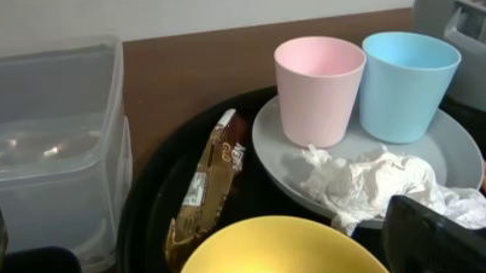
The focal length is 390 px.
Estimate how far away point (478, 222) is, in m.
0.270
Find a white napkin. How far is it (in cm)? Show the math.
Pixel: (353, 186)
Edge pixels: (304, 190), (476, 190)
Size in the image = 476 - 304 = 172 px
True size ≈ 12.3 cm
Depth = focal length · true size / size in the image = 390 · 12.3 / 172 = 27.9 cm
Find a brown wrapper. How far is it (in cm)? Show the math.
Pixel: (218, 166)
Edge pixels: (189, 184), (224, 200)
Size in the image = √((224 - 189)² + (200 - 184)²) = 38 px
True size ≈ 3.2 cm
Depth = focal length · true size / size in the image = 390 · 3.2 / 38 = 32.8 cm
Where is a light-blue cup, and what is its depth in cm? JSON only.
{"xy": [398, 79], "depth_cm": 31.3}
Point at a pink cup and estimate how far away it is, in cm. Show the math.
Pixel: (321, 62)
Edge pixels: (320, 36), (320, 146)
Size in the image = 146 - 36 = 110 px
True size ≈ 10.0 cm
Depth = focal length · true size / size in the image = 390 · 10.0 / 110 = 35.5 cm
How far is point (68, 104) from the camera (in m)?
0.403
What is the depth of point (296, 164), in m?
0.345
